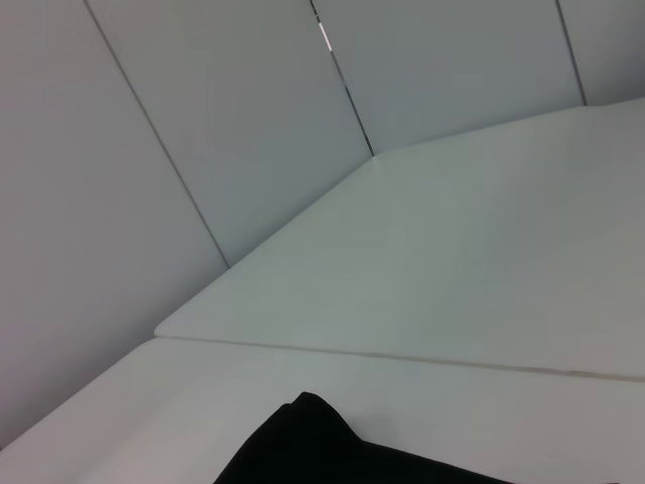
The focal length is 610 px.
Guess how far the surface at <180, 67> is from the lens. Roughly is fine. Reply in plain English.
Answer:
Looks like 907 mm.
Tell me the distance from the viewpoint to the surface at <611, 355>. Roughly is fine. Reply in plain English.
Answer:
412 mm.
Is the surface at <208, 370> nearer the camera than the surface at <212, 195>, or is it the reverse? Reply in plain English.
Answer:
It looks like the surface at <208, 370> is nearer.
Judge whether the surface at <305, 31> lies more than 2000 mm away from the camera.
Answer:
no
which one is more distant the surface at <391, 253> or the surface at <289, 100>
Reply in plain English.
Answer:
That's the surface at <289, 100>.
